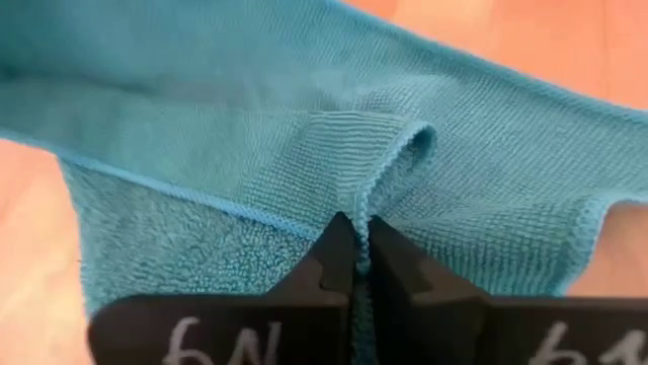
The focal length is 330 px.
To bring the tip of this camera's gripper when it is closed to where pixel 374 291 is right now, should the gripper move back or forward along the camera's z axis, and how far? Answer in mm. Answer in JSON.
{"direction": "back", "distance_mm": 25}

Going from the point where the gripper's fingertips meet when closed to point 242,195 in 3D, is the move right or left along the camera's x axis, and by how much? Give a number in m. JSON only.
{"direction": "left", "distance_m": 0.042}

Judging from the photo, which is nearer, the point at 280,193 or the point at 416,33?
the point at 280,193

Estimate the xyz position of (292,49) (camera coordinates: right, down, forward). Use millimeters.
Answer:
(-16, -64, 156)

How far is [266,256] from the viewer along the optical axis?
0.114 metres

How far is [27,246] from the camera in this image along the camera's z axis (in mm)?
141

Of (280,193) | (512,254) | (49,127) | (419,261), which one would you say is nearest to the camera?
(419,261)

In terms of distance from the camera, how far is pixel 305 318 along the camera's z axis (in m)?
0.034

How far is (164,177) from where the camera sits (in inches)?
5.26

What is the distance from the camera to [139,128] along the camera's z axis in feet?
0.476

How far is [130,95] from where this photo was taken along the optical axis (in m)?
0.154

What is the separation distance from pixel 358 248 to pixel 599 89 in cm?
12.3

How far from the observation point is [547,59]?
0.143 m

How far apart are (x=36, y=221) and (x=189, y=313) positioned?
162mm

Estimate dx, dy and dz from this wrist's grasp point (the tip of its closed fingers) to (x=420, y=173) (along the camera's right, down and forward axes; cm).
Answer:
(2.4, -2.2, 1.1)

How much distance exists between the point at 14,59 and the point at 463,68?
210 millimetres

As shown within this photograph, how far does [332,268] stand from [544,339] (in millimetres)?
41

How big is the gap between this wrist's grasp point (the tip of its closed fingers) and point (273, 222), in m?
0.031

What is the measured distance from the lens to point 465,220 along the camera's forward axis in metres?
0.105

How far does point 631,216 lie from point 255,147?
5.30 inches

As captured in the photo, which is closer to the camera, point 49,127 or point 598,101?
point 598,101

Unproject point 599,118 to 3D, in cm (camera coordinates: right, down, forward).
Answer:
(10.3, -2.4, 12.2)

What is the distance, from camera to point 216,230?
121 mm

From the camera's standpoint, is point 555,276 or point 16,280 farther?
point 16,280

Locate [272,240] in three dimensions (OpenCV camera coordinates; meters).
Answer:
(-0.019, 0.020, 0.116)

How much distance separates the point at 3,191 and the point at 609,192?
0.255 metres

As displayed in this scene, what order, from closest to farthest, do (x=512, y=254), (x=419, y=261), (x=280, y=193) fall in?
(x=419, y=261) < (x=512, y=254) < (x=280, y=193)
